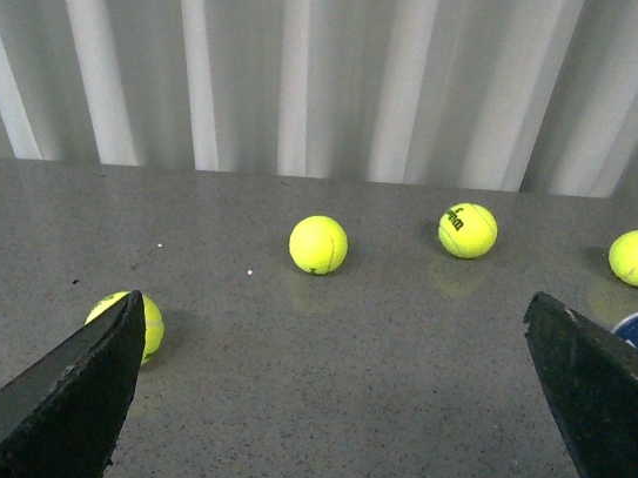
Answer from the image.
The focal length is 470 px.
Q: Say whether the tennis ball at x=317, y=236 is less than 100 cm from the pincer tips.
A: Yes
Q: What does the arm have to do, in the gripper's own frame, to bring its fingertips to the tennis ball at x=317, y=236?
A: Right 2.3 cm; down 21.4 cm; forward 36.3 cm
